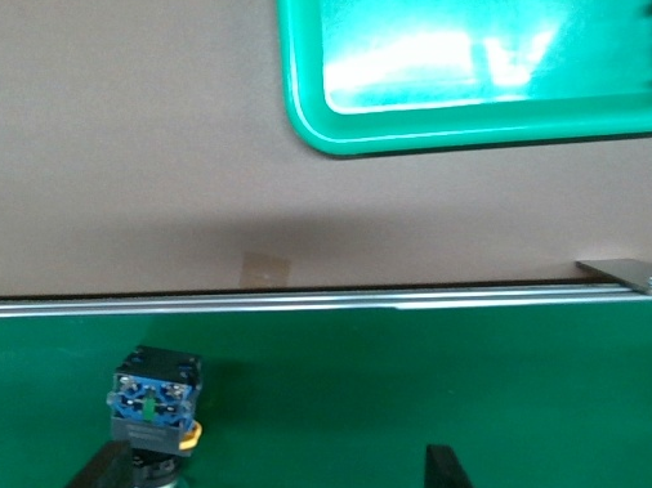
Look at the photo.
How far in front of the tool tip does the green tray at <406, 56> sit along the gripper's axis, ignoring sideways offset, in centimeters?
12.8 centimeters
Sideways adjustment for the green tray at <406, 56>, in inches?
right: 2.4 inches
